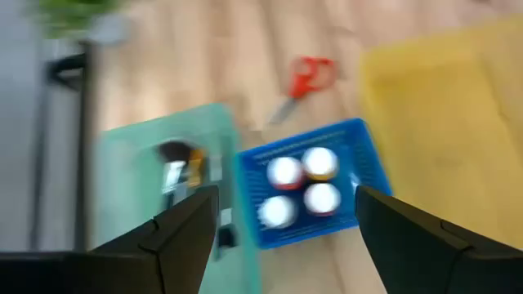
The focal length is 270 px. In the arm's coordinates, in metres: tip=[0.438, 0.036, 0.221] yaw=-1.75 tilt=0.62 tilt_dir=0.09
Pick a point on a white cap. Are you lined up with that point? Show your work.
White cap: at (322, 196)
Spot straight below the gripper: (308, 208)
Error right in the picture ≈ 0.017 m
Error up in the picture ≈ 0.008 m
Picture right, in the arm's axes = (cos(yaw), sin(yaw)) = (cos(-1.75), sin(-1.75)) = (-0.178, -0.984)
Picture up, in the arm's axes = (-sin(yaw), cos(yaw)) = (0.984, -0.178)
Move = error right × picture right + error up × picture up = 0.017 × (-0.178, -0.984) + 0.008 × (0.984, -0.178) = (0.005, -0.018) m
Goal = tip + move = (0.438, 0.036) + (0.005, -0.018) = (0.443, 0.018) m
Length of the move = √(0.005² + (-0.018)²) = 0.019 m
Lined up (within 0.02 m)? 0.019 < 0.02, so yes
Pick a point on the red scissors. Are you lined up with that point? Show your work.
Red scissors: at (313, 69)
Spot straight below the gripper: (308, 208)
Error right in the picture ≈ 0.016 m
Error up in the picture ≈ 0.196 m
Picture right, in the arm's axes = (cos(yaw), sin(yaw)) = (cos(-1.75), sin(-1.75)) = (-0.178, -0.984)
Picture up, in the arm's axes = (-sin(yaw), cos(yaw)) = (0.984, -0.178)
Move = error right × picture right + error up × picture up = 0.016 × (-0.178, -0.984) + 0.196 × (0.984, -0.178) = (0.190, -0.051) m
Goal = tip + move = (0.438, 0.036) + (0.190, -0.051) = (0.628, -0.015) m
Length of the move = √(0.190² + (-0.051)²) = 0.197 m
Lined up (within 0.02 m)? 0.197 ≥ 0.02, so no
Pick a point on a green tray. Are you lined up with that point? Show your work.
Green tray: at (127, 199)
Spot straight below the gripper: (308, 208)
Error right in the picture ≈ -0.263 m
Error up in the picture ≈ 0.014 m
Picture right, in the arm's axes = (cos(yaw), sin(yaw)) = (cos(-1.75), sin(-1.75)) = (-0.178, -0.984)
Picture up, in the arm's axes = (-sin(yaw), cos(yaw)) = (0.984, -0.178)
Move = error right × picture right + error up × picture up = -0.263 × (-0.178, -0.984) + 0.014 × (0.984, -0.178) = (0.061, 0.256) m
Goal = tip + move = (0.438, 0.036) + (0.061, 0.256) = (0.499, 0.292) m
Length of the move = √(0.061² + 0.256²) = 0.263 m
Lined up (within 0.02 m)? 0.263 ≥ 0.02, so no
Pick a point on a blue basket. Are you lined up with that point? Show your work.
Blue basket: at (344, 135)
Spot straight below the gripper: (308, 208)
Error right in the picture ≈ 0.049 m
Error up in the picture ≈ 0.087 m
Picture right, in the arm's axes = (cos(yaw), sin(yaw)) = (cos(-1.75), sin(-1.75)) = (-0.178, -0.984)
Picture up, in the arm's axes = (-sin(yaw), cos(yaw)) = (0.984, -0.178)
Move = error right × picture right + error up × picture up = 0.049 × (-0.178, -0.984) + 0.087 × (0.984, -0.178) = (0.077, -0.064) m
Goal = tip + move = (0.438, 0.036) + (0.077, -0.064) = (0.515, -0.028) m
Length of the move = √(0.077² + (-0.064)²) = 0.100 m
Lined up (within 0.02 m)? 0.100 ≥ 0.02, so no
